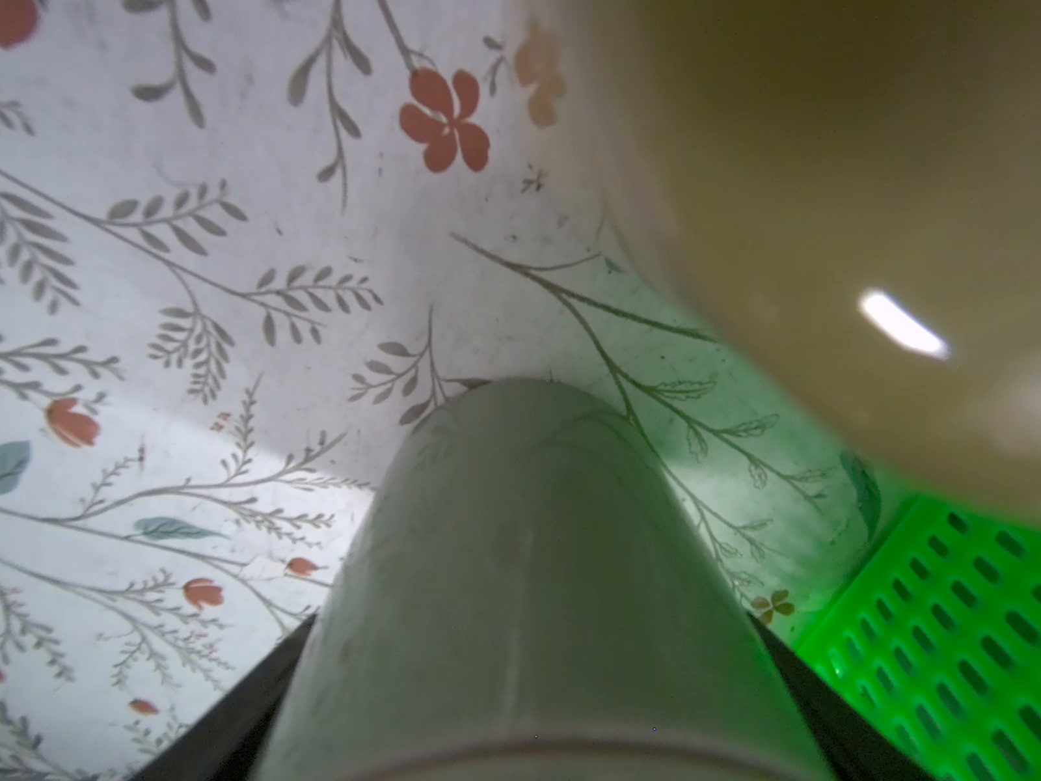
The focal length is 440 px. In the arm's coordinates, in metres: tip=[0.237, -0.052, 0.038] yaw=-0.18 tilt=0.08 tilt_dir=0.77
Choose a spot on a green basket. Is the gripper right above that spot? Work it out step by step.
Green basket: at (1008, 643)
Spot straight below the gripper: (537, 523)
Offset right in the picture ≈ 0.096 m
Offset up in the picture ≈ 0.001 m
Picture right, in the arm's axes = (cos(yaw), sin(yaw)) = (cos(-0.18), sin(-0.18)) = (0.984, -0.179)
Picture up, in the arm's axes = (-sin(yaw), cos(yaw)) = (0.179, 0.984)
Move = offset right · picture right + offset up · picture up = 0.096 · (0.984, -0.179) + 0.001 · (0.179, 0.984) = (0.095, -0.016) m
Goal = tip + move = (0.237, -0.052) + (0.095, -0.016) = (0.332, -0.068) m
Distance to move = √(0.095² + (-0.016)²) = 0.096 m
Lined up (within 0.02 m)? 0.096 ≥ 0.02, so no
